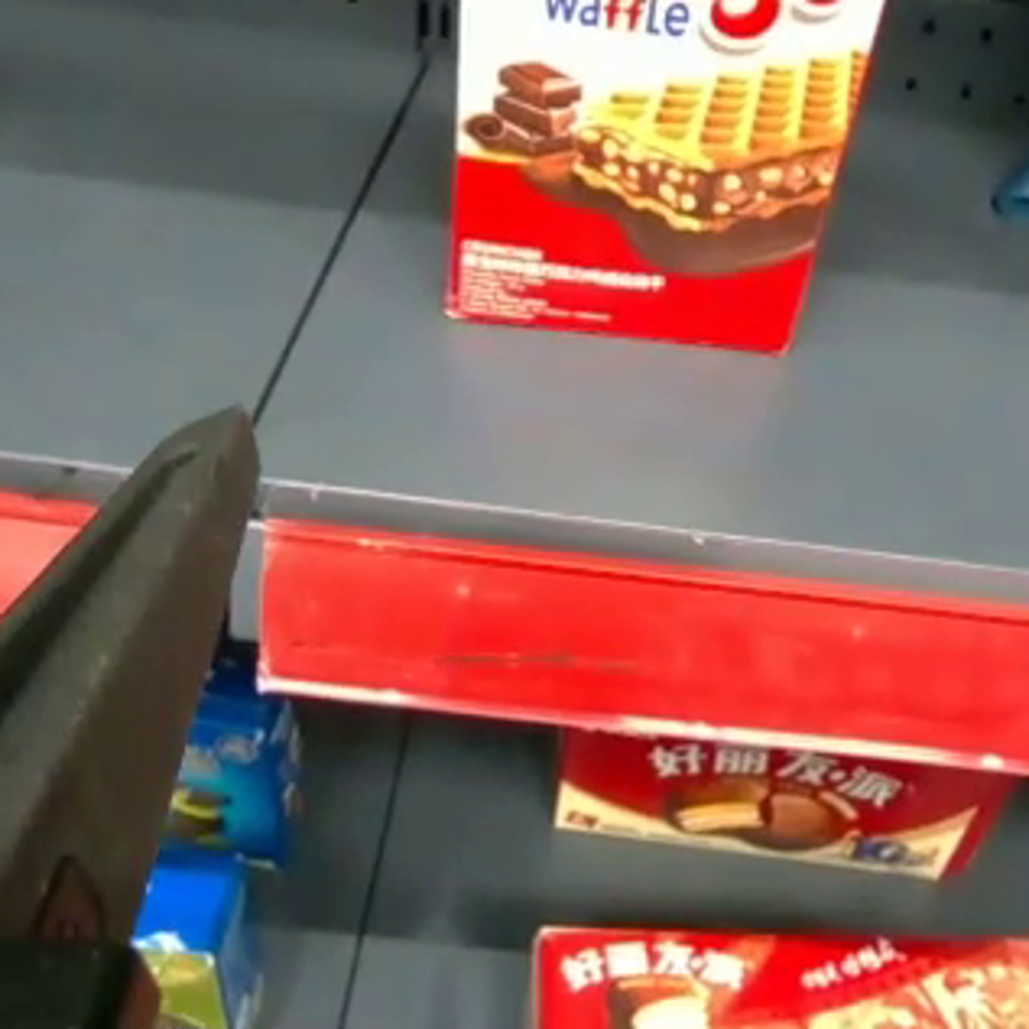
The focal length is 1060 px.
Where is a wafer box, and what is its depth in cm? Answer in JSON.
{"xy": [670, 14], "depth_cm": 26.1}
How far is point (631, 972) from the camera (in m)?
0.475
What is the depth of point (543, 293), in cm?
30.1
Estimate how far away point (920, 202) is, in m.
0.404
